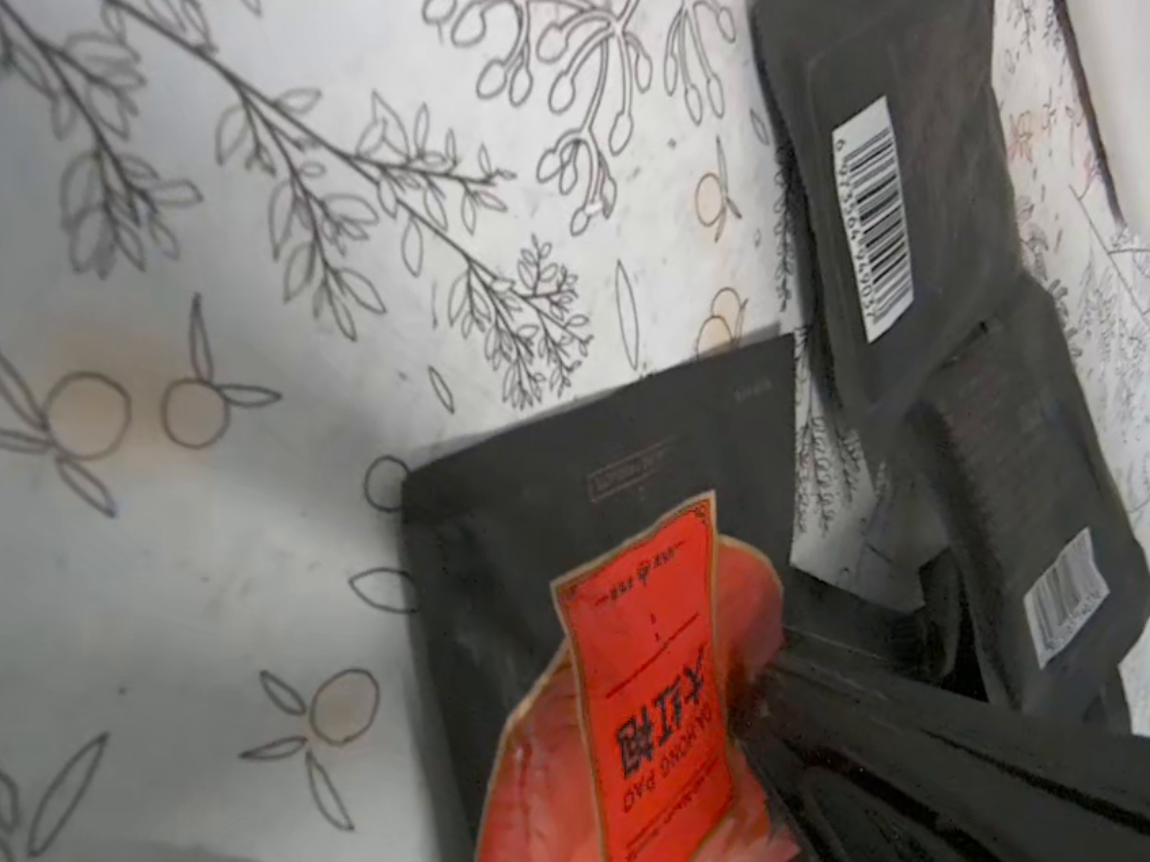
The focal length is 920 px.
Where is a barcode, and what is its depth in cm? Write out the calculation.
Location: (864, 139)
Edge pixels: (859, 112), (887, 326)
Size in the image = sqrt((887 - 859)**2 + (326 - 112)**2) = 216 px
Physical size ~ 3.5 cm
Distance from the camera = focal length * physical size / size in the image = 920 * 3.5 / 216 = 14.9 cm
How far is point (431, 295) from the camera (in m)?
0.098
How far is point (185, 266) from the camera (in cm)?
7.9
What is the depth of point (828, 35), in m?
0.142
